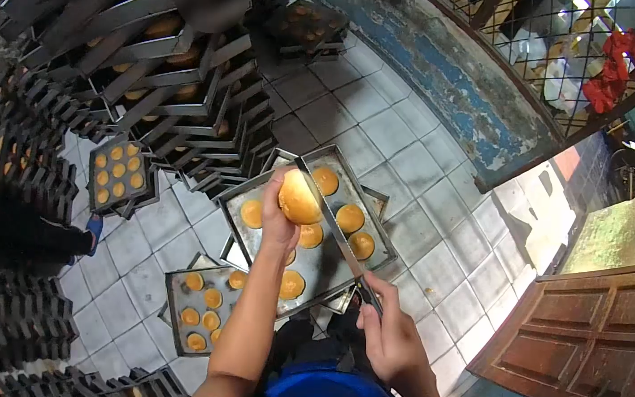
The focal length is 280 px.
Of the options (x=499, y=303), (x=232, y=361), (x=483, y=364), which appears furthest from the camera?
(x=499, y=303)

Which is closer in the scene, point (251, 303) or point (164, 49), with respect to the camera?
point (251, 303)

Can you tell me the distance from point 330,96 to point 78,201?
73.36 inches

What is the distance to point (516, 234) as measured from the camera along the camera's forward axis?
1583mm

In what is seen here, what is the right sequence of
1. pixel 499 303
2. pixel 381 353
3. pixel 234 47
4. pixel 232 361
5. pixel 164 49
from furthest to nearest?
pixel 499 303 → pixel 234 47 → pixel 164 49 → pixel 232 361 → pixel 381 353

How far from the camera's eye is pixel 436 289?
1.441m

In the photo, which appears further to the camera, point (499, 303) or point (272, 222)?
point (499, 303)

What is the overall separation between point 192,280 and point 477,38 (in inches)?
74.52

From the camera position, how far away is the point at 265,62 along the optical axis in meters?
1.808

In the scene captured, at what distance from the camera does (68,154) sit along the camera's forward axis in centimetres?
144.6

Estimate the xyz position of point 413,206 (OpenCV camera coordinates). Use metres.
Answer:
(0.569, 0.039, 1.598)

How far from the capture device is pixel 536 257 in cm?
153.5

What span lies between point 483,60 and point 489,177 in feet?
2.386

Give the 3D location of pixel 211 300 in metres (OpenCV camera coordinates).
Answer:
(-0.514, 0.492, 1.226)

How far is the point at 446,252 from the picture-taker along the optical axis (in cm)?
152.0

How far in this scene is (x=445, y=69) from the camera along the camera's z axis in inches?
55.13

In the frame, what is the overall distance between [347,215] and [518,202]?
5.200 ft

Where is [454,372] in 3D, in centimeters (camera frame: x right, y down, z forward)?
(86.4, 104.3, 131.9)

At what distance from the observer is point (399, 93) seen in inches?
70.79

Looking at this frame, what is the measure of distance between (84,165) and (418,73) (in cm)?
240.5

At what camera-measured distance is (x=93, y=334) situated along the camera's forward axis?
3.793 ft

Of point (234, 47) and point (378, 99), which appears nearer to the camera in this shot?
point (234, 47)

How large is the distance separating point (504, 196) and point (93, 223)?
108.27 inches
